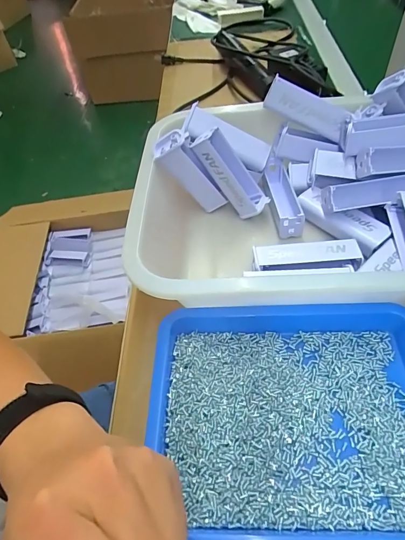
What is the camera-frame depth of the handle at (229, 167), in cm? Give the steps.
Edges: (201, 134), (258, 214)
Real size across the view: about 10.8 cm
Apparent size = sqrt((258 - 201)^2 + (214 - 134)^2) = 98 px
Focal length: about 360 px
Depth = focal length * real size / apparent size = 360 * 10.8 / 98 = 39.7 cm
